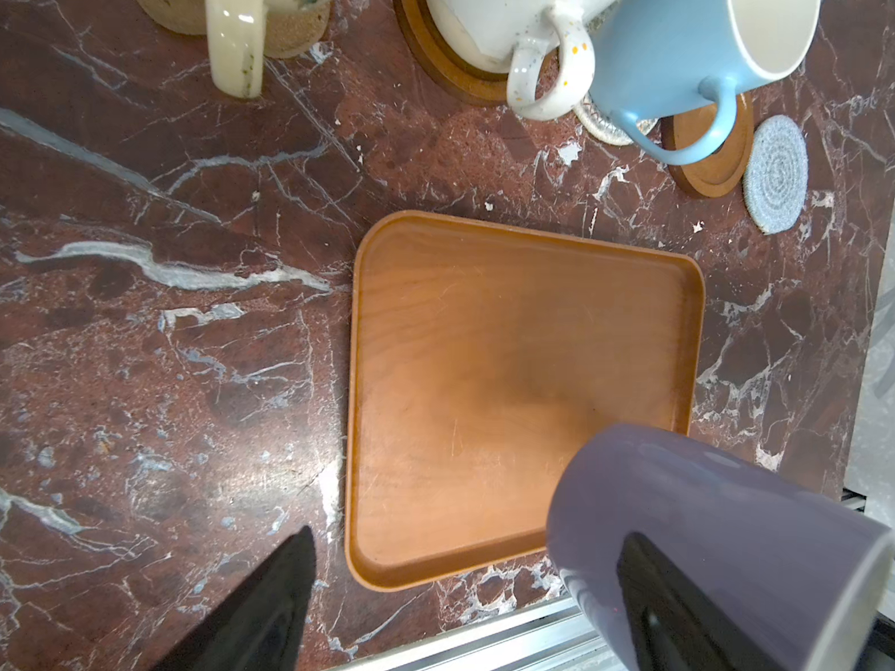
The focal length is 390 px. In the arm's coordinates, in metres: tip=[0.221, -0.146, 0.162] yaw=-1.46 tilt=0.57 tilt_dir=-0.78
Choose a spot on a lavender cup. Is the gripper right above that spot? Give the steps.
Lavender cup: at (691, 529)
Going straight down, the gripper lands at: (349, 404)
Offset right in the image: about 0.084 m
Offset up in the image: about -0.014 m
Image right, in the arm's axes = (cos(yaw), sin(yaw)) = (cos(-1.46), sin(-1.46)) = (0.111, -0.994)
Image up, in the arm's axes = (-sin(yaw), cos(yaw)) = (0.994, 0.111)
Move = offset right * image right + offset up * image up = 0.084 * (0.111, -0.994) + (-0.014) * (0.994, 0.111) = (-0.005, -0.085) m
New position = tip + move = (0.221, -0.146) + (-0.005, -0.085) = (0.216, -0.231) m
Distance to move = sqrt((-0.005)^2 + (-0.085)^2) = 0.085 m
Lined up (within 0.02 m)? 0.085 >= 0.02, so no
